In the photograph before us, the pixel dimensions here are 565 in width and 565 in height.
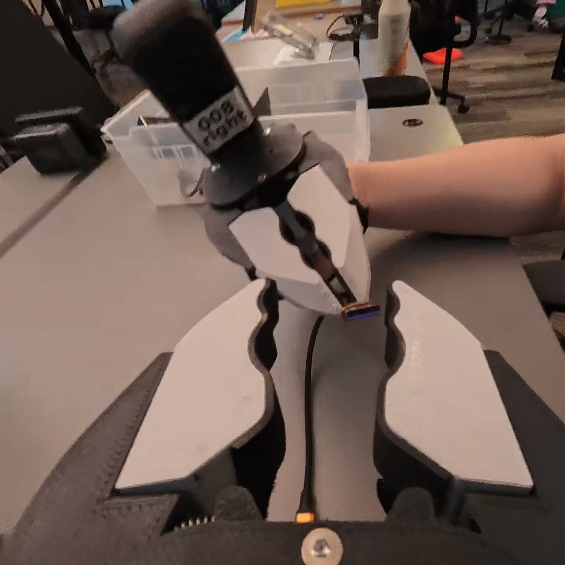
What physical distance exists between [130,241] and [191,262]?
10.0 centimetres

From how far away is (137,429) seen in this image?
0.246 ft

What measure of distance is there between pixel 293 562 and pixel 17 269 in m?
0.501

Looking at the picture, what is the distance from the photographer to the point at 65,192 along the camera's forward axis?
1.921 feet

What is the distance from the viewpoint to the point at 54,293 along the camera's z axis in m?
0.401

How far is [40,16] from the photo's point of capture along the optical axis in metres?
3.992

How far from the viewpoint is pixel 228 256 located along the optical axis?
20.2 cm

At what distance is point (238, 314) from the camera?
0.109 meters

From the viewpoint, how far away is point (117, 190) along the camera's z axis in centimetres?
56.0

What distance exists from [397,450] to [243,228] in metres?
0.163

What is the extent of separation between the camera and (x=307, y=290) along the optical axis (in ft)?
0.556

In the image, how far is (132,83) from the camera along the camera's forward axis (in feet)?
13.278

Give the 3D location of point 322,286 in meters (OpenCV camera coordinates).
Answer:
(0.020, 0.002, 0.164)

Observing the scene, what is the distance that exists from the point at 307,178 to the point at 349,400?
0.498 ft

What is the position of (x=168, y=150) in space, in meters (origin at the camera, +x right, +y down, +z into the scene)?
(-0.125, -0.149, 0.435)

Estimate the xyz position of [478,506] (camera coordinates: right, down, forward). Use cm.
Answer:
(3.3, 3.8, 5.2)

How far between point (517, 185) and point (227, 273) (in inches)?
11.36

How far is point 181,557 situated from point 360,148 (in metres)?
0.404
